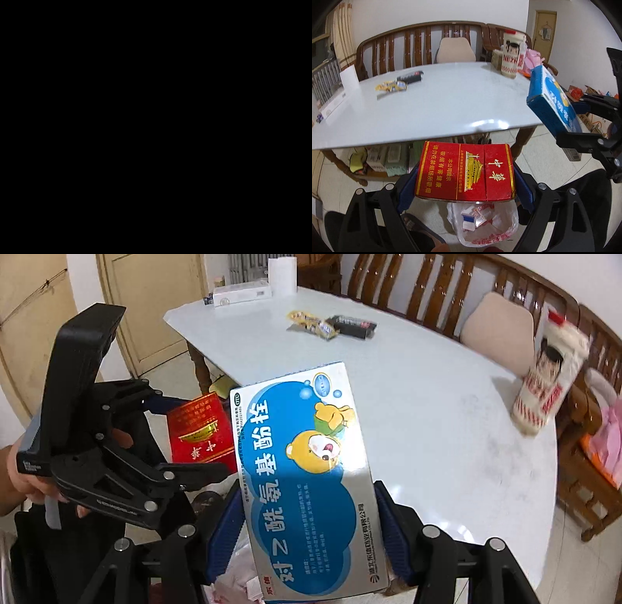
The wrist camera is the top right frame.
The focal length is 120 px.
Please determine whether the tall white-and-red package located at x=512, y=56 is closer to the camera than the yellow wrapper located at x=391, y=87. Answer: No
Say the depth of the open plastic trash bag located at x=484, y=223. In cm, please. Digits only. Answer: 42.2
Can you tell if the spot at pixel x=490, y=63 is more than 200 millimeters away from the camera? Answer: Yes
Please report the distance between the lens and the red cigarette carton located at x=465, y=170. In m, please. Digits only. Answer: 0.096
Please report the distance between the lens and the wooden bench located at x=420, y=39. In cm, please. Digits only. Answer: 102.5
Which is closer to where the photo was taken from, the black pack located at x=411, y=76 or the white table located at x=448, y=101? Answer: white table
